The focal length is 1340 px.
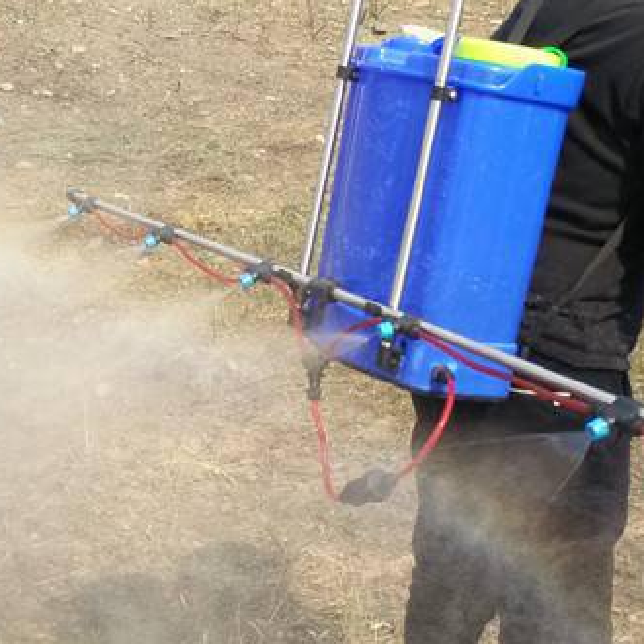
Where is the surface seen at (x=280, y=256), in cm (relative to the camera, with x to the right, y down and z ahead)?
(-19, -29, 610)

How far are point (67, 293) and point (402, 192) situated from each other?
3.84 m

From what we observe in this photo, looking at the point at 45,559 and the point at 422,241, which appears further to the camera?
the point at 45,559

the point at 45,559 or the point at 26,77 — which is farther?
the point at 26,77

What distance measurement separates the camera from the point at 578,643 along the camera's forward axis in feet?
7.04

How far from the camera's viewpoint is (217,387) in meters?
4.87

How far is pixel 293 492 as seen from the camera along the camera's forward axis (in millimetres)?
4047

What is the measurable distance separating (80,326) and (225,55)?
4.10 meters

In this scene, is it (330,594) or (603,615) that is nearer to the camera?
(603,615)

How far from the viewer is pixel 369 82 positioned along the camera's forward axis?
2.09m

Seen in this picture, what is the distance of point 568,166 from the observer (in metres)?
2.04

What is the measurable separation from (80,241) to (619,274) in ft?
14.8

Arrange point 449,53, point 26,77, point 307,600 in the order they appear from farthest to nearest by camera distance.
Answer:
1. point 26,77
2. point 307,600
3. point 449,53

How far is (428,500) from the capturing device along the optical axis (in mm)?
2244

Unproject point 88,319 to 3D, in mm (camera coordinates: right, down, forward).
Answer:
(-932, -8, 5431)

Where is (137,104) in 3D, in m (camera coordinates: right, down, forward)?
(-1.10, -1.29, 8.18)

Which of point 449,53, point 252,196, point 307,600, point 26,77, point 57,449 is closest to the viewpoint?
point 449,53

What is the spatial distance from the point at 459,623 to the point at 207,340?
3098mm

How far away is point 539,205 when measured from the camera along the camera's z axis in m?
1.99

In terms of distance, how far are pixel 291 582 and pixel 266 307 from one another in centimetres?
227

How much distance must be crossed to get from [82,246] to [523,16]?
4.38 m

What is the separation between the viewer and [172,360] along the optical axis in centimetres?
513

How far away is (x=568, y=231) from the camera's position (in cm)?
207
